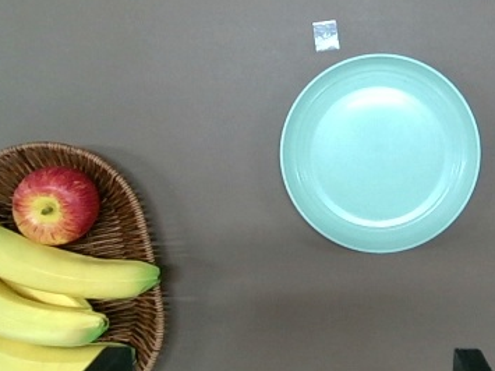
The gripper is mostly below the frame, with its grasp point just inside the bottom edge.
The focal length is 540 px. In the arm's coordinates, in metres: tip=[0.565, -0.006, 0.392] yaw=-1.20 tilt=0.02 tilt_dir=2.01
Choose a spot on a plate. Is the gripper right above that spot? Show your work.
Plate: at (378, 134)
Where the gripper would land: (326, 182)
Offset right in the picture ~ 0.054 m
Offset up in the picture ~ 0.047 m
Picture right, in the arm's axes = (cos(yaw), sin(yaw)) = (cos(-1.20), sin(-1.20)) = (0.362, -0.932)
Picture up, in the arm's axes = (-sin(yaw), cos(yaw)) = (0.932, 0.362)
Move = offset right * picture right + offset up * picture up = 0.054 * (0.362, -0.932) + 0.047 * (0.932, 0.362) = (0.063, -0.033) m
Target = tip + move = (0.565, -0.006) + (0.063, -0.033) = (0.628, -0.039) m
Distance to move = sqrt(0.063**2 + (-0.033)**2) = 0.071 m
Lined up (within 0.02 m)? 0.071 >= 0.02, so no
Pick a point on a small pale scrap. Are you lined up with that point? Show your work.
Small pale scrap: at (326, 36)
Where the gripper would land: (326, 182)
Offset right in the picture ~ 0.004 m
Offset up in the picture ~ 0.148 m
Picture right, in the arm's axes = (cos(yaw), sin(yaw)) = (cos(-1.20), sin(-1.20)) = (0.362, -0.932)
Picture up, in the arm's axes = (-sin(yaw), cos(yaw)) = (0.932, 0.362)
Move = offset right * picture right + offset up * picture up = 0.004 * (0.362, -0.932) + 0.148 * (0.932, 0.362) = (0.139, 0.050) m
Target = tip + move = (0.565, -0.006) + (0.139, 0.050) = (0.704, 0.044) m
Distance to move = sqrt(0.139**2 + 0.050**2) = 0.148 m
Lined up (within 0.02 m)? 0.148 >= 0.02, so no
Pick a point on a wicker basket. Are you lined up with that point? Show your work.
Wicker basket: at (119, 236)
Where the gripper would land: (326, 182)
Offset right in the picture ~ -0.214 m
Offset up in the picture ~ -0.050 m
Picture right, in the arm's axes = (cos(yaw), sin(yaw)) = (cos(-1.20), sin(-1.20)) = (0.362, -0.932)
Picture up, in the arm's axes = (-sin(yaw), cos(yaw)) = (0.932, 0.362)
Move = offset right * picture right + offset up * picture up = -0.214 * (0.362, -0.932) + (-0.050) * (0.932, 0.362) = (-0.124, 0.181) m
Target = tip + move = (0.565, -0.006) + (-0.124, 0.181) = (0.441, 0.175) m
Distance to move = sqrt((-0.124)**2 + 0.181**2) = 0.219 m
Lined up (within 0.02 m)? 0.219 >= 0.02, so no
